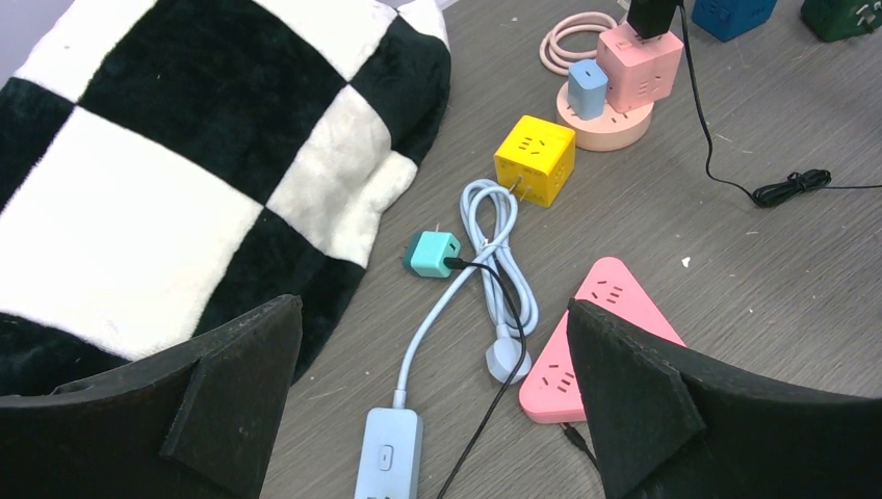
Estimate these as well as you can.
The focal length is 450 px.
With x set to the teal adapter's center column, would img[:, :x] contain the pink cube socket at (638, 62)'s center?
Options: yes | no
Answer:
no
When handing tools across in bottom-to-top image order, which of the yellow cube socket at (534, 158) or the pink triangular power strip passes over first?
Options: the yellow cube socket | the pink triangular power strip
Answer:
the pink triangular power strip
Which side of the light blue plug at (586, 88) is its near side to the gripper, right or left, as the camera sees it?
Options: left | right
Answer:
left
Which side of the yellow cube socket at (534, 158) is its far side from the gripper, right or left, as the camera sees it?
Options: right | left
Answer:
right
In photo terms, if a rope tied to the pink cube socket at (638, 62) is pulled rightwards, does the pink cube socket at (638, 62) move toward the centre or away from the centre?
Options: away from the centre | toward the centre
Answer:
away from the centre
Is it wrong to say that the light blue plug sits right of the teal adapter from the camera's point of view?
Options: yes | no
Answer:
no
